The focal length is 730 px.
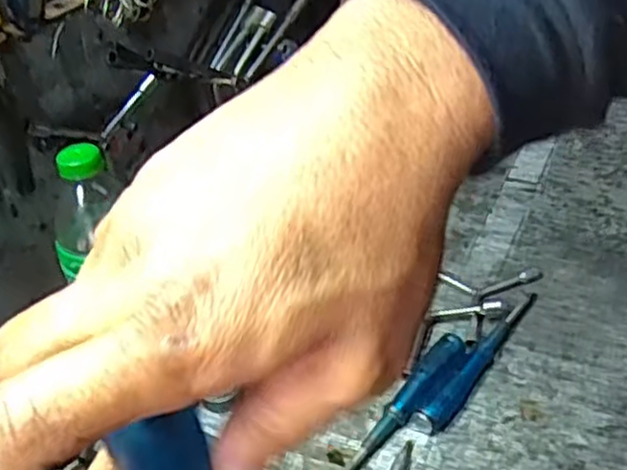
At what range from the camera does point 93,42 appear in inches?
25.26

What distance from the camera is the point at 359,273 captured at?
0.604 feet

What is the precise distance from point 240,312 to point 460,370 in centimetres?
50.8

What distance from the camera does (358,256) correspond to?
0.184 metres

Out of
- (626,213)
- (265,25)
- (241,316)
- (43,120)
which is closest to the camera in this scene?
(241,316)

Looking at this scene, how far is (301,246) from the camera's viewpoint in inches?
7.11

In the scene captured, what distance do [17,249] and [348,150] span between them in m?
0.513

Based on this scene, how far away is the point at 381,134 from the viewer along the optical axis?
18.1cm

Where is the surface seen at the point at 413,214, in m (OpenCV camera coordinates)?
(0.026, -0.005, 0.185)

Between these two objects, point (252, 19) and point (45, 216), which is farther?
point (252, 19)

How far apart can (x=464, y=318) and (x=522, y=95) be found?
55.3 centimetres

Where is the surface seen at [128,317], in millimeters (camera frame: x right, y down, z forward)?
(-46, 20, 182)

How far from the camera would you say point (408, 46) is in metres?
0.186

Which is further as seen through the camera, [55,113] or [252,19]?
[252,19]

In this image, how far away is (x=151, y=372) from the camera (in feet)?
0.583

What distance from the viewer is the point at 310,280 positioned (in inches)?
7.07

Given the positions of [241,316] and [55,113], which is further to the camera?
[55,113]

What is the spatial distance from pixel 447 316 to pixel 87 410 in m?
0.578

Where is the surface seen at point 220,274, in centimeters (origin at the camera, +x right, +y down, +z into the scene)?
(-2.3, 1.0, 17.9)

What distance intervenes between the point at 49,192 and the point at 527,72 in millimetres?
528

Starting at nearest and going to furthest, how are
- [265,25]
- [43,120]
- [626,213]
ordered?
[43,120] < [265,25] < [626,213]

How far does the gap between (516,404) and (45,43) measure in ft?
1.646

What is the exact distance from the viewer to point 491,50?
0.603 ft
